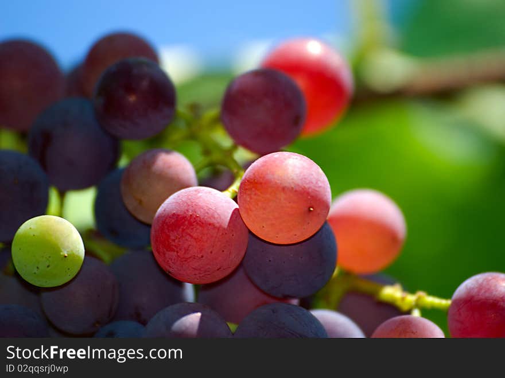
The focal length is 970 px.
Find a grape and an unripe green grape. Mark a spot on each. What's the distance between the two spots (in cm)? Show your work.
Grape: at (236, 296), depth: about 15.8 cm
Unripe green grape: at (47, 251), depth: about 14.1 cm
Offset in the image plane: about 2.8 cm
Depth offset = 15.8 - 14.1 = 1.7 cm
Distance = sqrt(offset in the image plane^2 + depth offset^2) = sqrt(2.8^2 + 1.7^2) = 3.3 cm
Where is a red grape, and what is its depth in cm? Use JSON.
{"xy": [315, 79], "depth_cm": 19.6}
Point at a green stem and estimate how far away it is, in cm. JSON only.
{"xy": [376, 292], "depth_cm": 17.3}
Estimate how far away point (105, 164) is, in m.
0.173
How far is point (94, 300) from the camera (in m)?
0.152
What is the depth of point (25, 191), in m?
0.158
